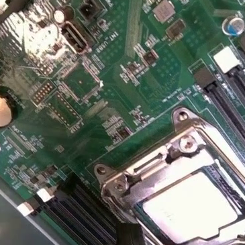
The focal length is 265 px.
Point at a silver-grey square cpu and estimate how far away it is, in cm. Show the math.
Pixel: (190, 203)
Opposite edges: (160, 229), (222, 194)
Span in the image = sqrt((222 - 160)^2 + (229 - 194)^2) = 71 px
Actual span ≈ 4.2 cm
Depth = focal length * actual span / span in the image = 265 * 4.2 / 71 = 15.7 cm
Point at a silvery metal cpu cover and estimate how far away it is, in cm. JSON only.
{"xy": [121, 186], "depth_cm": 15.5}
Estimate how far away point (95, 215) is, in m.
0.171
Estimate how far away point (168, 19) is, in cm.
11.4
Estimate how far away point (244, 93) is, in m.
0.120
